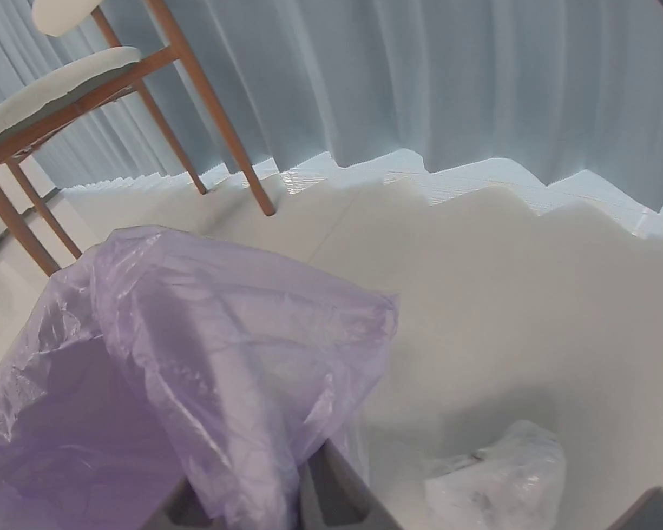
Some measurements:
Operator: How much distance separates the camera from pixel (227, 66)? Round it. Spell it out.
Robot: fifty-eight centimetres
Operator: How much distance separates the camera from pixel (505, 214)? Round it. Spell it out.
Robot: forty-six centimetres
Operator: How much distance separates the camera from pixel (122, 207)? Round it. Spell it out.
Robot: ninety-eight centimetres
